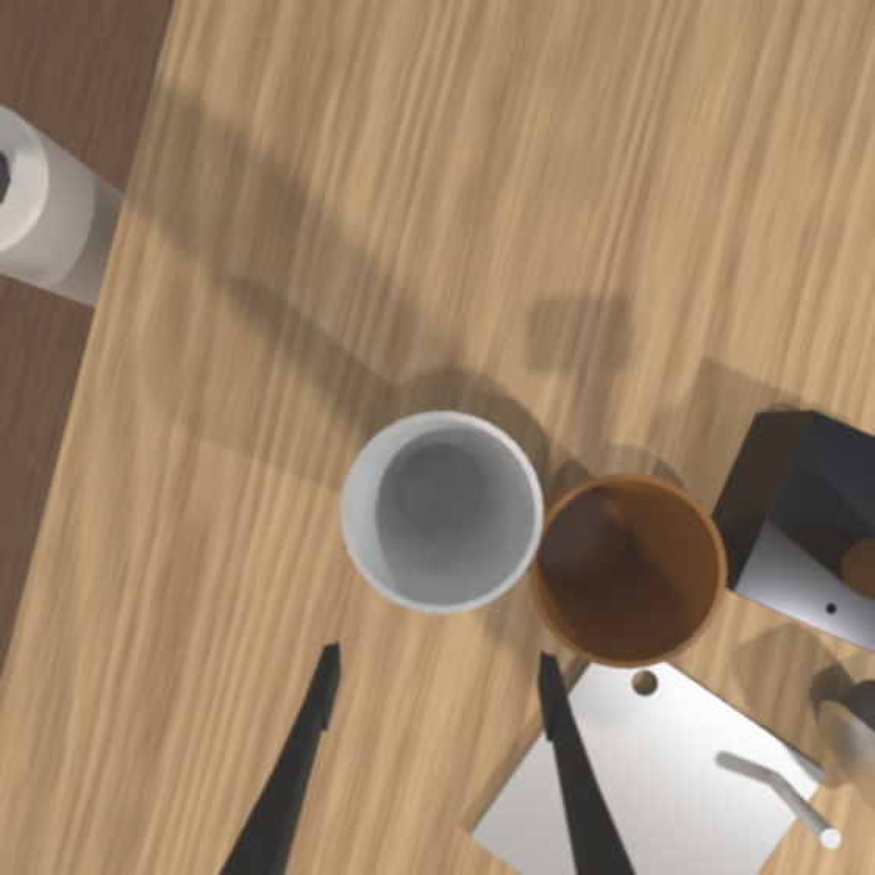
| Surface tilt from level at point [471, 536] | 84 degrees |
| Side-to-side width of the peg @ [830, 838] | 1 centimetre |
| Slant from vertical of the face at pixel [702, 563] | 9 degrees |
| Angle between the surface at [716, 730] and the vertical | 90 degrees |
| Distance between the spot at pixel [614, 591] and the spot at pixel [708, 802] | 14 centimetres |
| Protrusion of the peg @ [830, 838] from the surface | 5 centimetres |
